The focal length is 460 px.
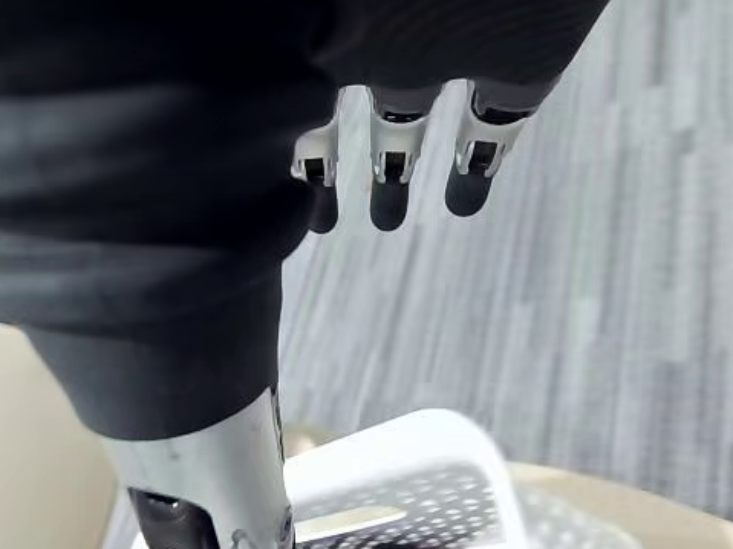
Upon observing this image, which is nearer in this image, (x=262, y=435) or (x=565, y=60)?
(x=262, y=435)

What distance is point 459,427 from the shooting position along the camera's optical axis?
171 mm

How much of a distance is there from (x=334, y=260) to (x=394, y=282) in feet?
0.907

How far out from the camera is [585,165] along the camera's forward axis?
2.775 ft

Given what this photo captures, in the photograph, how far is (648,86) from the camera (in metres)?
0.833

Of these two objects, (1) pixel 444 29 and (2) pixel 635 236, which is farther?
(2) pixel 635 236

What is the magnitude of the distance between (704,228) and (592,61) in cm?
43.1

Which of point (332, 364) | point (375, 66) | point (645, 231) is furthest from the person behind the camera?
point (332, 364)

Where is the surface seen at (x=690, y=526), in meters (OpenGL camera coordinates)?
(0.133, -0.104, -0.190)

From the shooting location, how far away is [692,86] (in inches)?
30.54

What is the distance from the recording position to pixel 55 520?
31.2 cm

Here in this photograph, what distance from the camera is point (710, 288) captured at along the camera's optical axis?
0.626 meters

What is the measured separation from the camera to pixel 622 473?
1.937 feet

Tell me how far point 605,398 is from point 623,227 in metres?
0.266

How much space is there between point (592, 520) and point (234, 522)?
16.7 cm

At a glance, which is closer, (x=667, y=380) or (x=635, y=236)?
(x=667, y=380)

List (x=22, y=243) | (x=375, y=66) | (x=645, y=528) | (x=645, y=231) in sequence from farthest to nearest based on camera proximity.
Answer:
1. (x=645, y=231)
2. (x=645, y=528)
3. (x=375, y=66)
4. (x=22, y=243)

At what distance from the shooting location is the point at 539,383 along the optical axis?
721 millimetres

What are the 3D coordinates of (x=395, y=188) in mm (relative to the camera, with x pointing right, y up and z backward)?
(10, 30, -171)

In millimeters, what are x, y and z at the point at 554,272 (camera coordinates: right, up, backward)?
(306, 0, -792)

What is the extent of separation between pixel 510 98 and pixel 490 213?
2.903 feet

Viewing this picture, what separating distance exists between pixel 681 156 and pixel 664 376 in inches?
13.11

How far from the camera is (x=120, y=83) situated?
4.1cm
